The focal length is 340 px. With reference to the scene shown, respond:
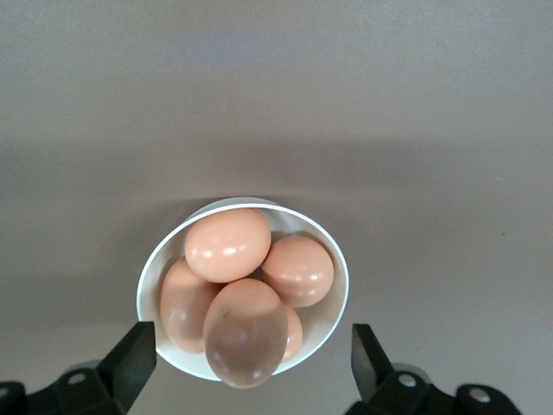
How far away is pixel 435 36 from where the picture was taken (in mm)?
199

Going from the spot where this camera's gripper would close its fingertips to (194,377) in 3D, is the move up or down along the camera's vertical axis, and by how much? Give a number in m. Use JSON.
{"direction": "down", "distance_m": 0.070}

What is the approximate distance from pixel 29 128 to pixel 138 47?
0.072 meters

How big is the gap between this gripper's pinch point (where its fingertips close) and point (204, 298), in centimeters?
3.8

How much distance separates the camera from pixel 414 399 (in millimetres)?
95

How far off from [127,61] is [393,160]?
0.169 m

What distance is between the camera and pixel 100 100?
178mm

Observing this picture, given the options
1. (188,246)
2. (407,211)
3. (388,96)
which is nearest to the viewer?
(188,246)

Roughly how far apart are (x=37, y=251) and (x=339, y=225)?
0.190 meters

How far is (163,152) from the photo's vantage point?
19.3 centimetres

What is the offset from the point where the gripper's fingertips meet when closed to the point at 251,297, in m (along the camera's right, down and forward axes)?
(-0.003, -0.015, 0.004)

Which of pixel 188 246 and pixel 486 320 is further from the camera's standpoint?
pixel 486 320

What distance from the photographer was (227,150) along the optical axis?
7.86 inches

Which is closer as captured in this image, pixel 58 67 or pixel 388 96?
pixel 58 67

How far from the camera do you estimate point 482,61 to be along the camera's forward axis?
21.0 centimetres

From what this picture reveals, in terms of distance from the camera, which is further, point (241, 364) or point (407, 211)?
point (407, 211)

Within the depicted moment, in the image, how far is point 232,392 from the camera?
0.268 m

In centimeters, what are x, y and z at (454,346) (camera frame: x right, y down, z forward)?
(15.7, 12.3, 29.7)

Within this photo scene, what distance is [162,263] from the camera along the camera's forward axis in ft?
0.630

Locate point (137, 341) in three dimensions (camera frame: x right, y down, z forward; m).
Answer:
(-0.055, 0.052, 0.131)

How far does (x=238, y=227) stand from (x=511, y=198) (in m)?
0.213

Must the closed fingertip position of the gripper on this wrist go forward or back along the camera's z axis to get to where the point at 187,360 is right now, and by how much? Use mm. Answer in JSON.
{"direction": "forward", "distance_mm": 34}

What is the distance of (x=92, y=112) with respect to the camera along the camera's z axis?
179 millimetres

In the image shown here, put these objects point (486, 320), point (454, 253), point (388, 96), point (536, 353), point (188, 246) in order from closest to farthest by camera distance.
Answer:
point (188, 246), point (388, 96), point (454, 253), point (486, 320), point (536, 353)

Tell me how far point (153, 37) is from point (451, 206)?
0.731ft

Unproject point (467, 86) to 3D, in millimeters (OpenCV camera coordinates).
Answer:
(122, -79, 214)

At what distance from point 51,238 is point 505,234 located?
1.058ft
